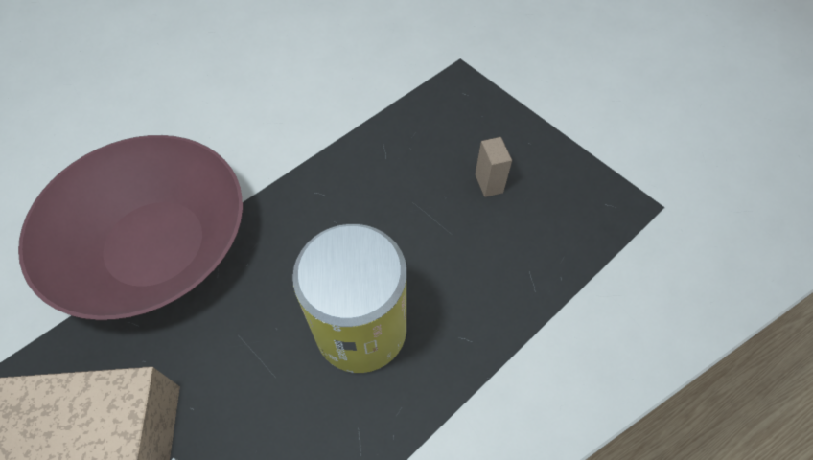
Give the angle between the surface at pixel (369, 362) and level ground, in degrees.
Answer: About 90 deg
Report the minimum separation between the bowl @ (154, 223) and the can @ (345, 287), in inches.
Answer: About 3.0 inches
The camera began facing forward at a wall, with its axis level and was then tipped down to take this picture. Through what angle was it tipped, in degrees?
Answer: About 59 deg
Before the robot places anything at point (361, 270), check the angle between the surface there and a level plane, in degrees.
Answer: About 0 deg
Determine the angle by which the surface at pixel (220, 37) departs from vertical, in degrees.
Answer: About 90 deg
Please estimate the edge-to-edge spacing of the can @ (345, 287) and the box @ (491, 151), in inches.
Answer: About 5.3 inches
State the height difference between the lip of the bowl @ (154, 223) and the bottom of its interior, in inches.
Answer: About 1.6 inches
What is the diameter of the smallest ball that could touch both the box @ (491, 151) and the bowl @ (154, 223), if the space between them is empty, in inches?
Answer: About 8.4 inches
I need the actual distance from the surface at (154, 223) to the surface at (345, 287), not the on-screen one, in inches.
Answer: About 9.5 inches
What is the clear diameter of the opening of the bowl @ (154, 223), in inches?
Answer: About 6.7 inches
